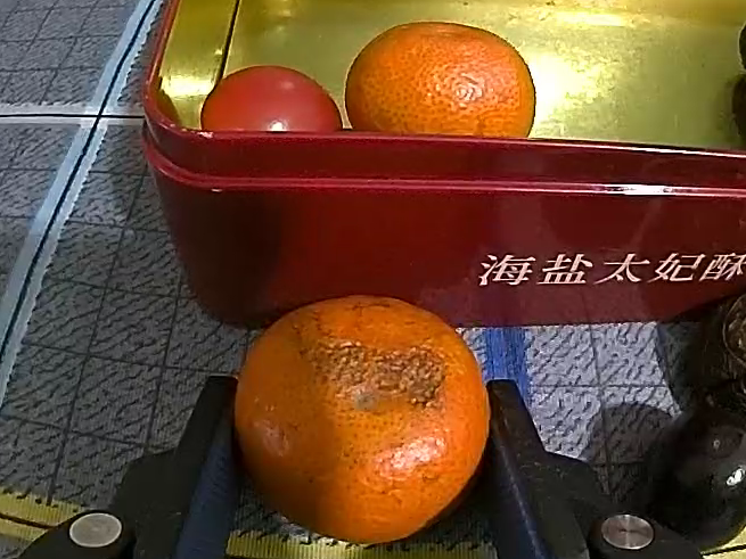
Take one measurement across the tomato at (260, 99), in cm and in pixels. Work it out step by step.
Actual size ≈ 2.7 cm
Endpoints: (206, 99), (331, 99)
Apparent size = 331 - 206 = 125 px
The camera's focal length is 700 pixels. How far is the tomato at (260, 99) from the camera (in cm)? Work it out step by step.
Depth = focal length * actual size / apparent size = 700 * 2.7 / 125 = 15.1 cm
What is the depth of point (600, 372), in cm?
13.4
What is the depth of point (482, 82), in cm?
14.3
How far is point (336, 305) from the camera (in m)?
0.11
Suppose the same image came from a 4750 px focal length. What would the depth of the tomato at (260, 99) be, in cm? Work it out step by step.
Depth = focal length * actual size / apparent size = 4750 * 2.7 / 125 = 102.6 cm
